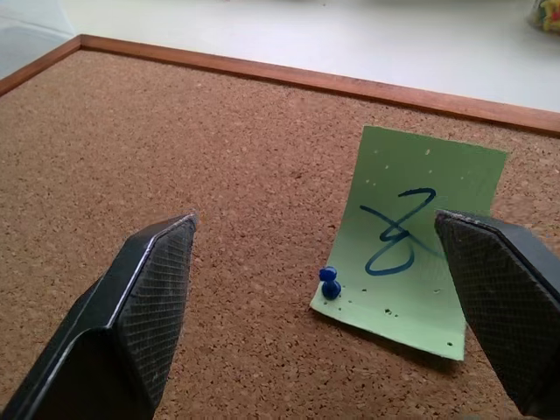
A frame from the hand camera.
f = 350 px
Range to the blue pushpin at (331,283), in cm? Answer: 12.6cm
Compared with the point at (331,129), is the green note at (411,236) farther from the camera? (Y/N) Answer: N
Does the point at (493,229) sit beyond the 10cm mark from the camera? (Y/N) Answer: N
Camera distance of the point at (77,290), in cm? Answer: 14.1cm
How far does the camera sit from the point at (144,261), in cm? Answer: 7.0cm
